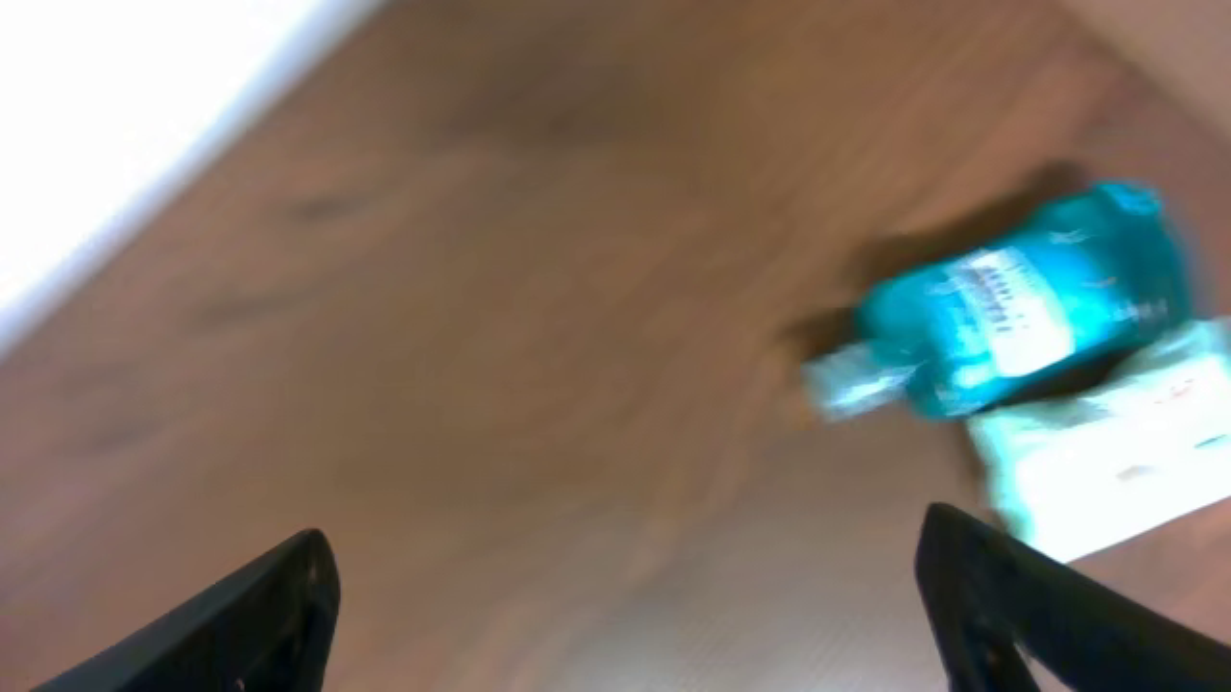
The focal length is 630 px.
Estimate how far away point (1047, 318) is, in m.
0.304
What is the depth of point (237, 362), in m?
0.381
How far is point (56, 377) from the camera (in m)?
0.394
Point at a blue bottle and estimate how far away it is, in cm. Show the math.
Position in the image: (1066, 295)
Edge pixels: (809, 387), (1174, 243)
Apparent size = √((1174 − 809)² + (387 − 243)²) = 392 px
Actual size ≈ 19.3 cm
Depth = focal length × actual size / apparent size = 630 × 19.3 / 392 = 31.0 cm
